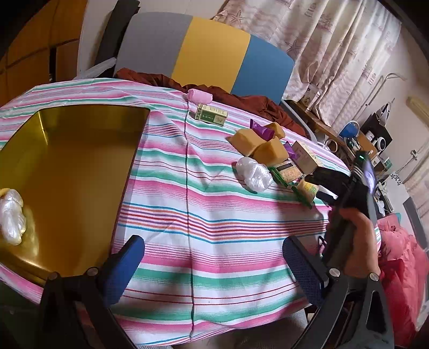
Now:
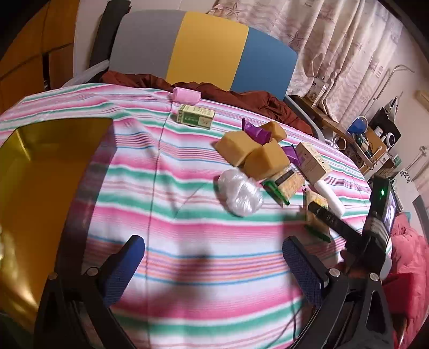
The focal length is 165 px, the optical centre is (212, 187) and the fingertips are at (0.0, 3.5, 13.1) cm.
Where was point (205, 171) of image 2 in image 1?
[224, 158]
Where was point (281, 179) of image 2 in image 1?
[282, 168]
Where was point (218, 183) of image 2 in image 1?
[236, 167]
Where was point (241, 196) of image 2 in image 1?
[255, 176]
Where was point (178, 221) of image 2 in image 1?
[208, 193]
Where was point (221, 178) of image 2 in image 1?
[238, 163]
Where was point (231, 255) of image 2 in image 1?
[251, 220]
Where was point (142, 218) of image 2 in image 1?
[180, 189]
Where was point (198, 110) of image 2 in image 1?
[213, 109]
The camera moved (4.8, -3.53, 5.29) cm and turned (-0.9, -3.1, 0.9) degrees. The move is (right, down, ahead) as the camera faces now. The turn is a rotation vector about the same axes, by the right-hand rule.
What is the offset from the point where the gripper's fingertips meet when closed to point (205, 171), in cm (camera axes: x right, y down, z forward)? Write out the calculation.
Same point in image 1: (224, 158)
Lens distortion: small
Corrected for the turn = (224, 158) rotated by (0.9, 3.1, -0.9) degrees = (233, 155)
Disparity in x = 233 - 205 = 28 px
Pixels from centre = 233 - 212 = 21 px
Depth = (focal length · move right - pixels from centre · move ahead) / disparity = (165 · 4.8 - 21 · 5.29) / 28 = (792 - 111.09) / 28 = 680.91 / 28 = 24.3 cm
Right of the camera = (x - centre x) · depth / focal length = (205 - 212) · 24.3 / 165 = -1.0 cm
Down from the camera = (y - centre y) · depth / focal length = (171 - 187) · 24.3 / 165 = -2.4 cm
Offset = (right, down, depth) - fingertips = (-1.0, -2.4, 24.3) - (0.0, 3.5, 13.1) = (-1.0, -5.9, 11.2) cm
Between the fingers? no
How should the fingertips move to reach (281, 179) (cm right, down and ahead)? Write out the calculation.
Same point in image 1: (282, 168)
Lens distortion: too large to triangulate
Depth by eye ≈ 26.8 cm
Right of the camera ≈ 11.8 cm
Down from the camera ≈ -1.5 cm
Offset = (right, down, depth) - fingertips = (11.8, -1.5, 26.8) - (0.0, 3.5, 13.1) = (11.8, -5.0, 13.7) cm
Between the fingers? no
